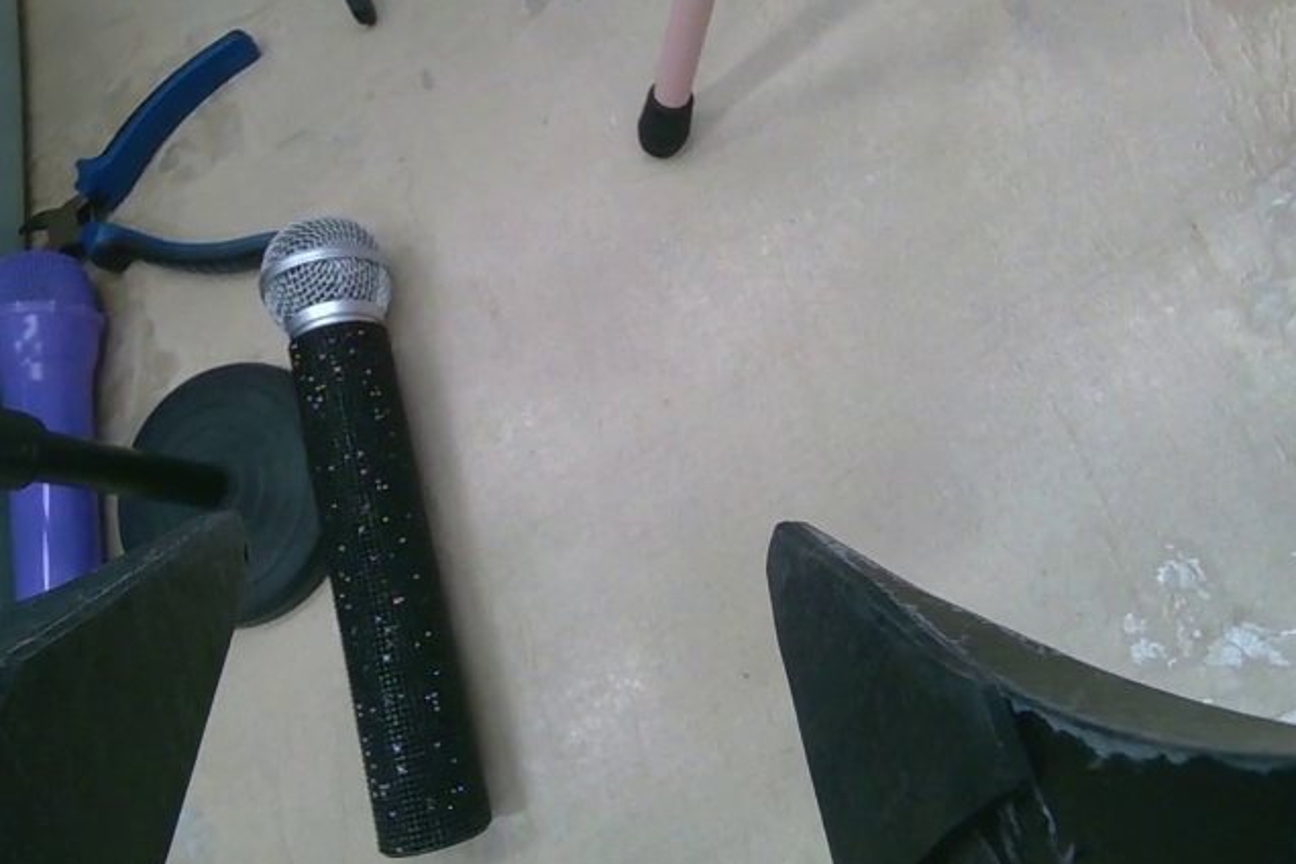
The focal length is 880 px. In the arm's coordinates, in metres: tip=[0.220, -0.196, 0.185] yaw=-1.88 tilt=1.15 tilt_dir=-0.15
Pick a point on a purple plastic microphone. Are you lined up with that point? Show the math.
Purple plastic microphone: at (43, 318)
Spot straight below the gripper: (692, 591)
Offset right in the picture ≈ -0.265 m
Offset up in the picture ≈ 0.115 m
Picture right, in the arm's axes = (cos(yaw), sin(yaw)) = (cos(-1.88), sin(-1.88)) = (-0.304, -0.953)
Picture up, in the arm's axes = (-sin(yaw), cos(yaw)) = (0.953, -0.304)
Move = offset right · picture right + offset up · picture up = -0.265 · (-0.304, -0.953) + 0.115 · (0.953, -0.304) = (0.190, 0.218) m
Target = tip + move = (0.220, -0.196) + (0.190, 0.218) = (0.410, 0.022) m
Length of the move = √(0.190² + 0.218²) = 0.289 m
Lined up (within 0.02 m)? 0.289 ≥ 0.02, so no
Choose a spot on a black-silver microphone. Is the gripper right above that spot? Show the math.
Black-silver microphone: at (325, 267)
Spot straight below the gripper: (692, 591)
Offset right in the picture ≈ -0.122 m
Offset up in the picture ≈ 0.116 m
Picture right, in the arm's axes = (cos(yaw), sin(yaw)) = (cos(-1.88), sin(-1.88)) = (-0.304, -0.953)
Picture up, in the arm's axes = (-sin(yaw), cos(yaw)) = (0.953, -0.304)
Move = offset right · picture right + offset up · picture up = -0.122 · (-0.304, -0.953) + 0.116 · (0.953, -0.304) = (0.148, 0.081) m
Target = tip + move = (0.220, -0.196) + (0.148, 0.081) = (0.368, -0.115) m
Length of the move = √(0.148² + 0.081²) = 0.169 m
Lined up (within 0.02 m)? 0.169 ≥ 0.02, so no
